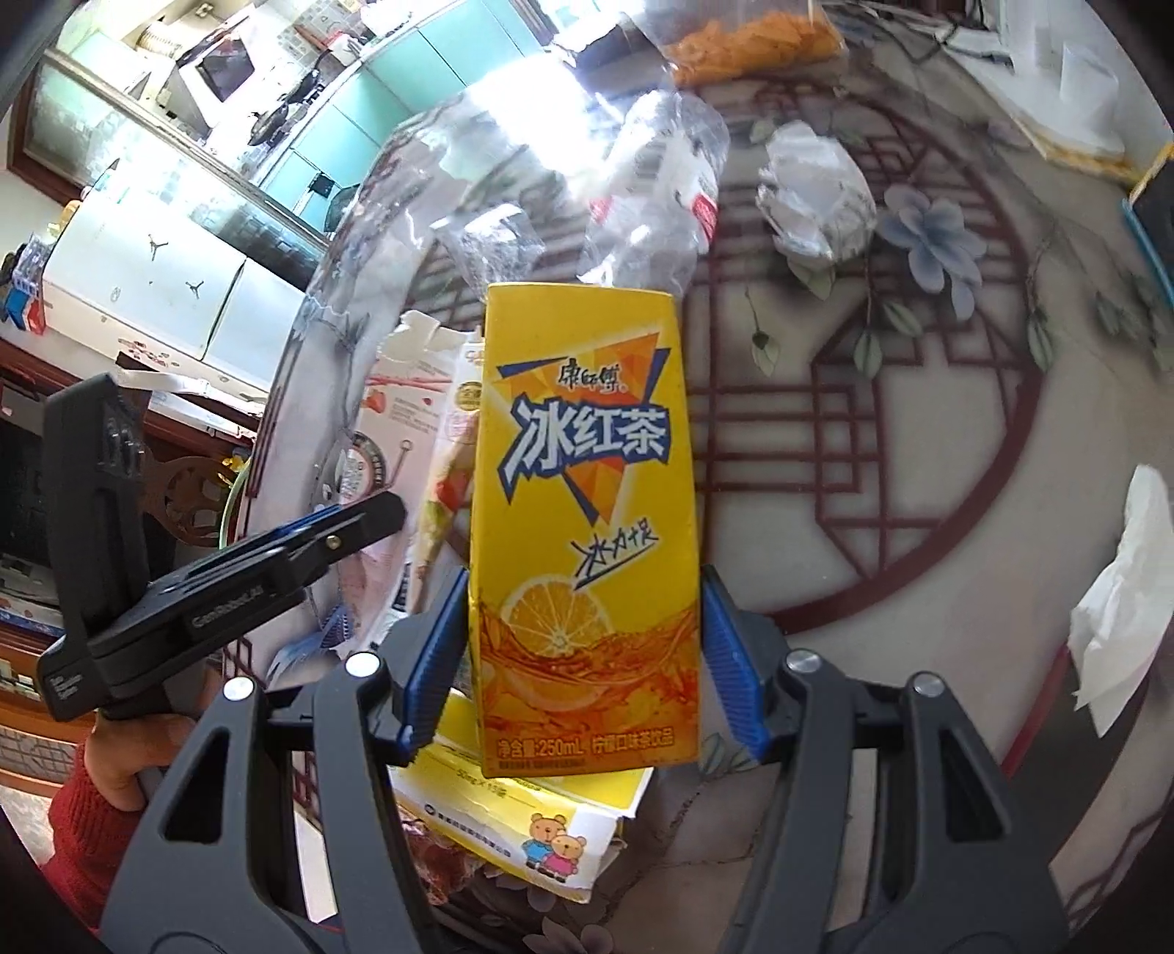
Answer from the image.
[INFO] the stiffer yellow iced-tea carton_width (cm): 5
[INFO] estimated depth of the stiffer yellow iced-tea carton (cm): 10
